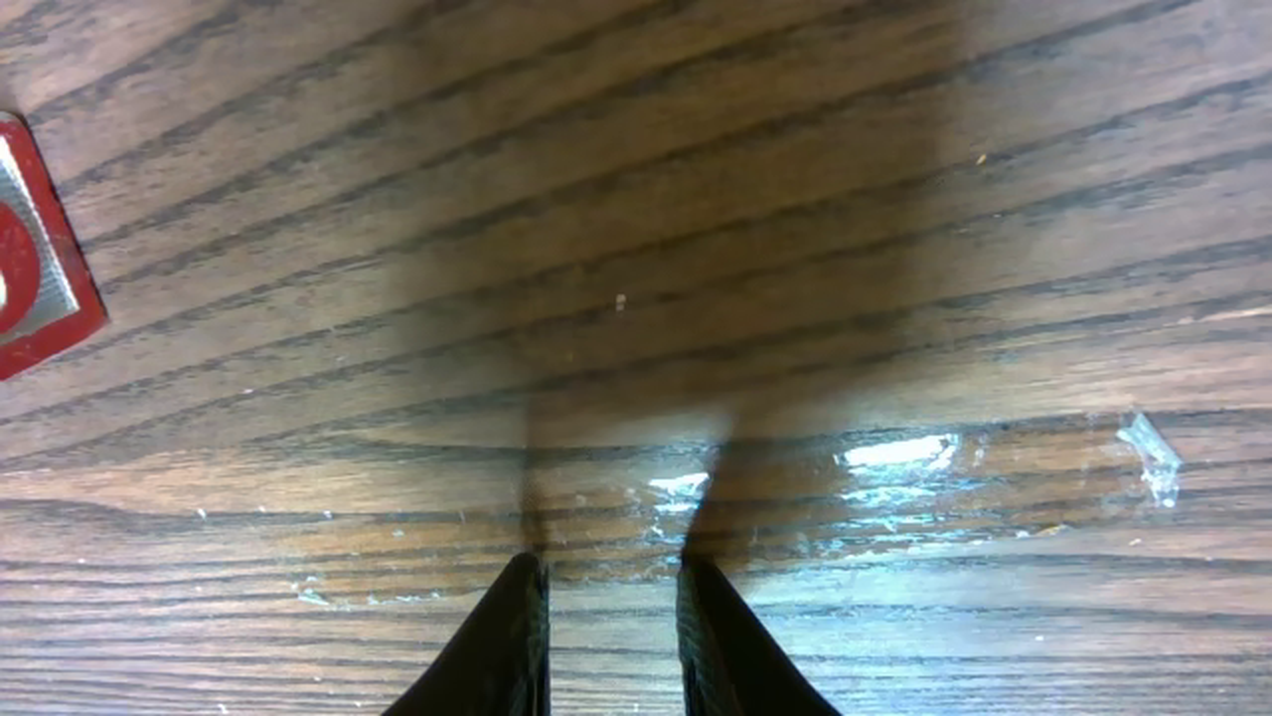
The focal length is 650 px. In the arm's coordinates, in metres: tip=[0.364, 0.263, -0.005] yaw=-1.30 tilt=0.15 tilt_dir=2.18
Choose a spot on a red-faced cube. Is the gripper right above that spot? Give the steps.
Red-faced cube: pixel (30, 247)
Spot straight below the gripper: (632, 573)
Error right in the image ~ -0.077 m
Error up in the image ~ 0.048 m
Image right, in the arm's axes = (cos(yaw), sin(yaw)) = (cos(-1.30), sin(-1.30)) = (0.267, -0.964)
Image up, in the arm's axes = (-sin(yaw), cos(yaw)) = (0.964, 0.267)
Move = error right * image right + error up * image up = -0.077 * (0.267, -0.964) + 0.048 * (0.964, 0.267) = (0.026, 0.087) m
Goal = tip + move = (0.364, 0.263) + (0.026, 0.087) = (0.390, 0.350) m
Distance to move = sqrt(0.026**2 + 0.087**2) = 0.091 m
Lined up (within 0.02 m)? 0.091 >= 0.02, so no
